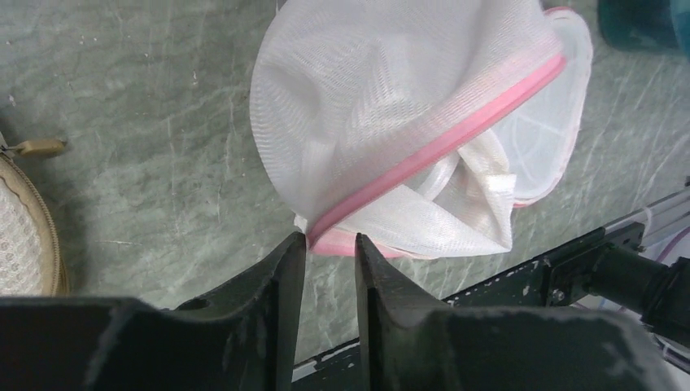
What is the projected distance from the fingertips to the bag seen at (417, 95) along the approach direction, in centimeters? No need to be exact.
Approximately 4 centimeters.

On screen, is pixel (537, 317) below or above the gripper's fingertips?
Below.

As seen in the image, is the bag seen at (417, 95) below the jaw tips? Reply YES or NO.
NO.

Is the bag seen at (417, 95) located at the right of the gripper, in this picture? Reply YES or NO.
YES

